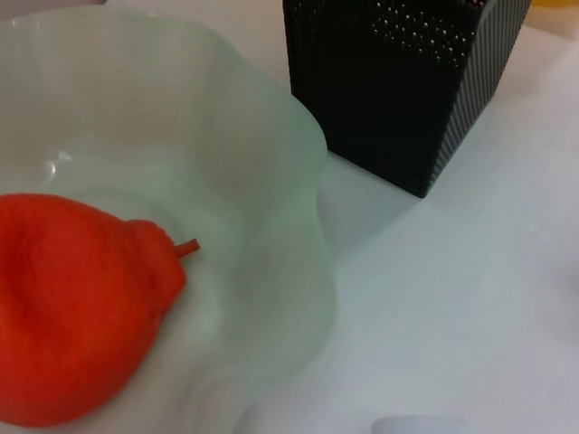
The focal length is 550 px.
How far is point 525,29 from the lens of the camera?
295mm

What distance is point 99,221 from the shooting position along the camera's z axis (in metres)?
0.21

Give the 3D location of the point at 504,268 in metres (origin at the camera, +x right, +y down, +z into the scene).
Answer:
(0.094, 0.021, 0.236)

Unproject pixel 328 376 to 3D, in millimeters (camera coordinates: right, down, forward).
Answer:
(18, 63, 222)

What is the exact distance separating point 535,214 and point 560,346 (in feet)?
0.19

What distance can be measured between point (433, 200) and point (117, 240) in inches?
5.52

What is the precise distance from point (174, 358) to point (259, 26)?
189mm

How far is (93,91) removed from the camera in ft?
0.84

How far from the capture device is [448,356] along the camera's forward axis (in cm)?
22.1

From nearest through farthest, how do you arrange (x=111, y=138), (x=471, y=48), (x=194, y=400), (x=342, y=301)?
(x=471, y=48)
(x=194, y=400)
(x=342, y=301)
(x=111, y=138)

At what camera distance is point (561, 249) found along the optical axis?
0.24m

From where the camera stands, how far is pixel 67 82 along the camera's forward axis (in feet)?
0.83

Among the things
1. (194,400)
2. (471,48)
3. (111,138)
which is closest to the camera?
(471,48)

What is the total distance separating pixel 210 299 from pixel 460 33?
143mm

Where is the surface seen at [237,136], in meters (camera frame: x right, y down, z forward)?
(-0.020, -0.036, 0.236)

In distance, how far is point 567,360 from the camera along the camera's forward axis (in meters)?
0.22

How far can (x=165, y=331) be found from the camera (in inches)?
9.18

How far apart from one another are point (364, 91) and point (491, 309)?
0.10 meters

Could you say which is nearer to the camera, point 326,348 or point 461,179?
point 326,348

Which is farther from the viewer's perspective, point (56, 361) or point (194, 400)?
point (194, 400)

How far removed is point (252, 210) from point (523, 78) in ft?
0.51

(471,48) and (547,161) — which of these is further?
(547,161)

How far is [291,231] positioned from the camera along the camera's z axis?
19.8cm
